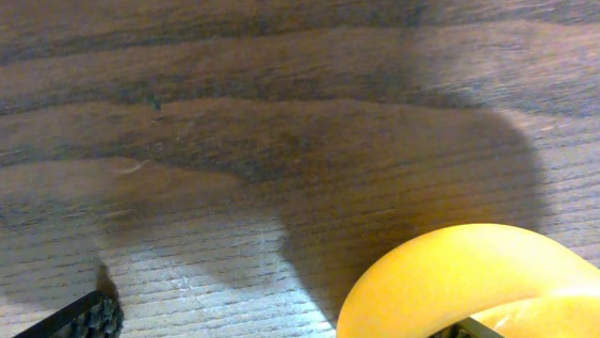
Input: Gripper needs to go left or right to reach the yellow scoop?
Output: right
